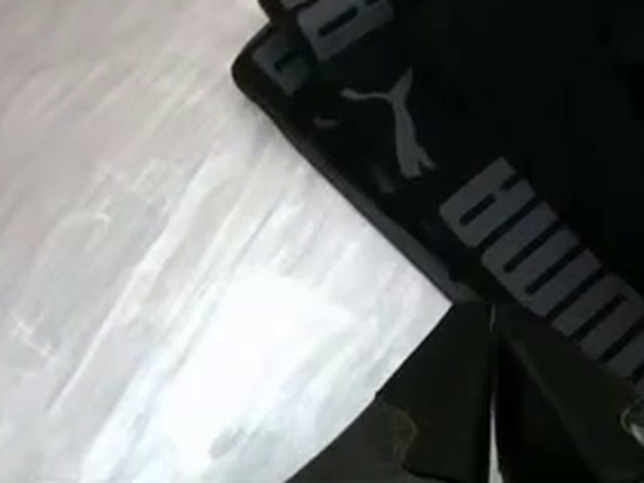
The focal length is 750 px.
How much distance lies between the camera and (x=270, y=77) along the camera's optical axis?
209mm

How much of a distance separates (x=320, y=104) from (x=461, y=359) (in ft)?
0.443

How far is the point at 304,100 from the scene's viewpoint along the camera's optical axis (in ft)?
0.685

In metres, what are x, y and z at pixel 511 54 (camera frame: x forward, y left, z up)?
(0.195, -0.051, 0.051)

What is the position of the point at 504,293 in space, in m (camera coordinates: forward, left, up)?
(0.194, -0.049, -0.014)

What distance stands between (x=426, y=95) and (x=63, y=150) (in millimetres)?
106

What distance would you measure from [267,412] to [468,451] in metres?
0.149

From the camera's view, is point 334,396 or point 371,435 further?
point 334,396

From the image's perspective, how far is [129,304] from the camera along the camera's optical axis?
0.708ft

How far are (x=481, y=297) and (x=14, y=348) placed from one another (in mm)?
127

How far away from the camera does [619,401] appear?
0.234ft

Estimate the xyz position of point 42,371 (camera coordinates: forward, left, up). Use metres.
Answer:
(0.213, 0.074, -0.035)

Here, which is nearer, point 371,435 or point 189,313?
point 371,435

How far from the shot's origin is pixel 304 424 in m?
0.206

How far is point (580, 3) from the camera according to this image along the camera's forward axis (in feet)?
0.648

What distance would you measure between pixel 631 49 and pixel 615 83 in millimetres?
12

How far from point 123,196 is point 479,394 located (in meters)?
0.166

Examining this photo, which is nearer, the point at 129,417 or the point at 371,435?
the point at 371,435

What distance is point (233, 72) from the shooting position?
21.5 cm

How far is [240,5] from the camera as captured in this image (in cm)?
23.3

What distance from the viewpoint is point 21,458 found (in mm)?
208
